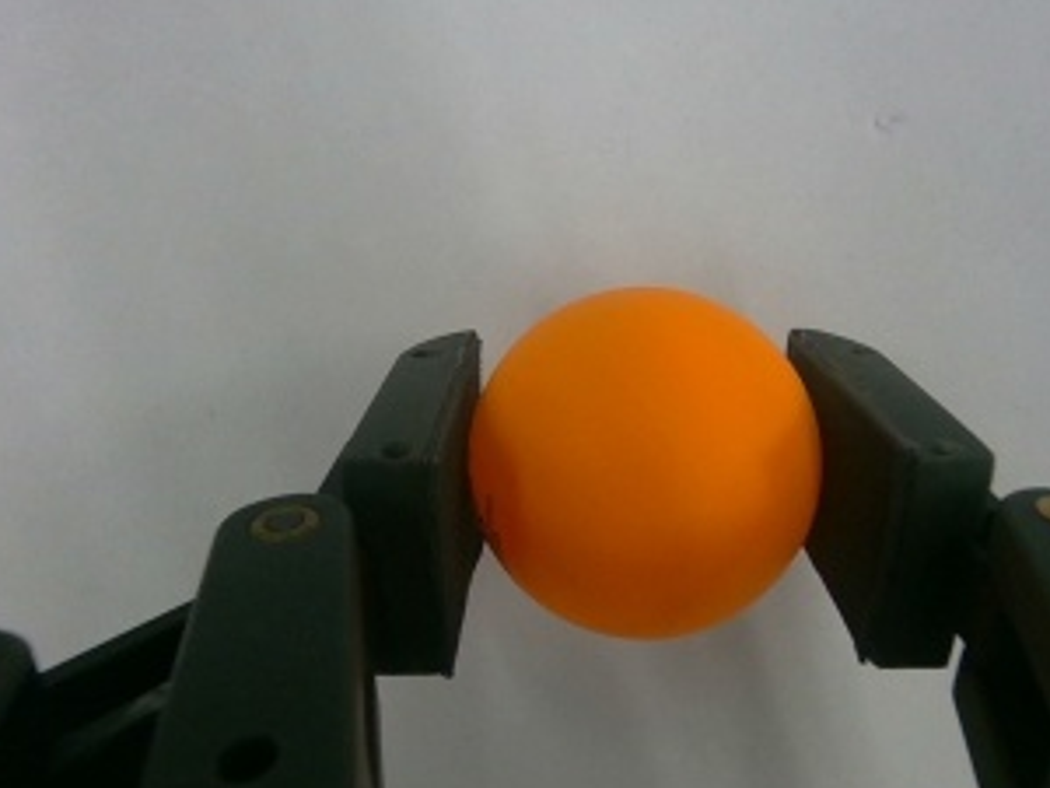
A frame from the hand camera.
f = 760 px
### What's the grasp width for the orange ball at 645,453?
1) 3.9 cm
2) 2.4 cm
1) 3.9 cm

